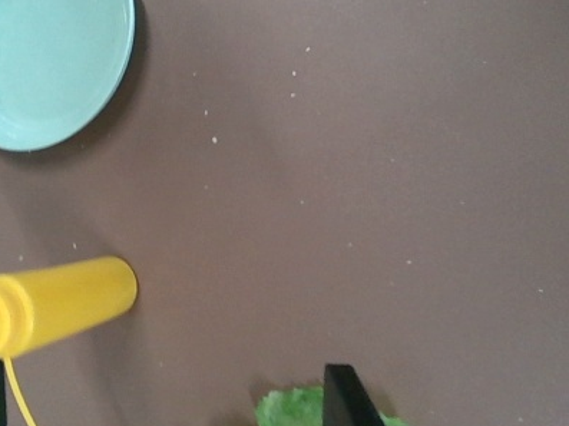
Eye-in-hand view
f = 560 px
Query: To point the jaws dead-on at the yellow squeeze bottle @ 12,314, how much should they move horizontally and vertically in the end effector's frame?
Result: Move the gripper 9.6 cm to the left and 3.4 cm down.
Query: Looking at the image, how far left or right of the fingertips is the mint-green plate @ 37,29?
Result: Around 13.4 cm to the left.
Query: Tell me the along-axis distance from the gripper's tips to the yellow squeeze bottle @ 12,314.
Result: About 14.1 cm, forward only.
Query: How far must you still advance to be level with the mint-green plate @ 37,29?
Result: It's 34.6 cm.
